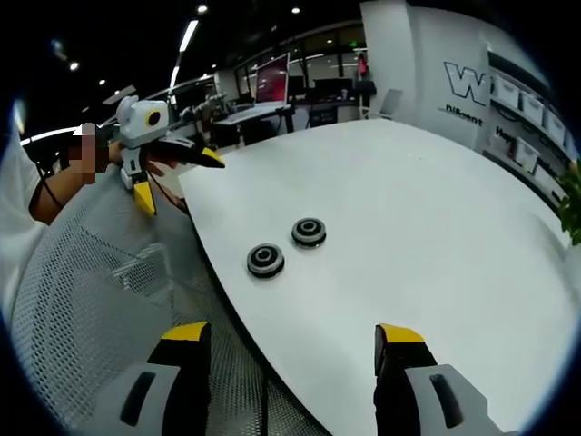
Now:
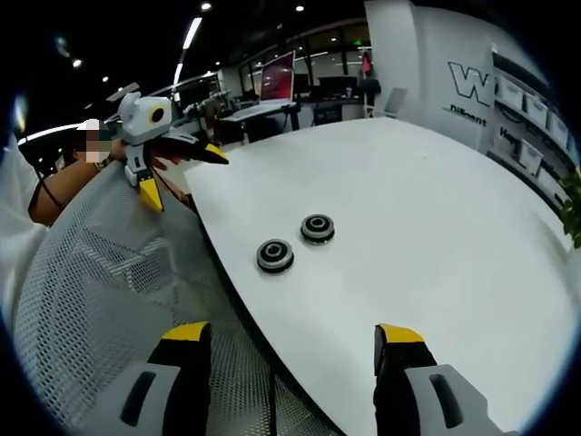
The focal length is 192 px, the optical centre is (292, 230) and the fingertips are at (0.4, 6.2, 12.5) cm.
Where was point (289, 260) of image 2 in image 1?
[280, 264]
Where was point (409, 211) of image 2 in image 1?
[404, 212]
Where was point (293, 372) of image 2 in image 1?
[284, 379]
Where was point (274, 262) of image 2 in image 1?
[264, 267]
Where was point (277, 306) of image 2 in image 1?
[268, 311]
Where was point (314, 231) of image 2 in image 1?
[305, 235]
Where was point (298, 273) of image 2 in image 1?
[289, 278]
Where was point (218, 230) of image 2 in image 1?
[210, 234]
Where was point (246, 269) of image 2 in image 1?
[237, 274]
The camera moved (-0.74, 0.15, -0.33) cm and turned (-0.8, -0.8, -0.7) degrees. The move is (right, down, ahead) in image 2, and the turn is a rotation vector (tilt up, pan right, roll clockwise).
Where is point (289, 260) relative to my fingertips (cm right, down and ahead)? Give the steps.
In image 1: (280, 264)
Lens distortion: small
Without the rotation = (280, 264) rotated by (0.8, 0.8, 0.7) degrees = (282, 261)
Disparity in x = 282 - 289 = -7 px, too small to triangulate
Estimated depth ~ 21.6 cm
Right of the camera = (x - centre x) * depth / focal length = (289 - 292) * 21.6 / 192 = -0.3 cm
Down from the camera = (y - centre y) * depth / focal length = (260 - 230) * 21.6 / 192 = 3.4 cm
From the fingertips = (right, down, depth) - fingertips = (-0.3, 3.4, 21.6) - (0.4, 6.2, 12.5) = (-0.7, -2.8, 9.1) cm
Would closing now pinch that exact spot? no
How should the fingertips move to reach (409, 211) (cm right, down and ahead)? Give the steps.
In image 1: (404, 212)
Lens distortion: too large to triangulate
Estimated depth ~ 28.0 cm
Right of the camera ~ 19.7 cm
Down from the camera ~ -3.3 cm
From the fingertips = (right, down, depth) - fingertips = (19.7, -3.3, 28.0) - (0.4, 6.2, 12.5) = (19.3, -9.5, 15.5) cm
Would closing now pinch that exact spot? no
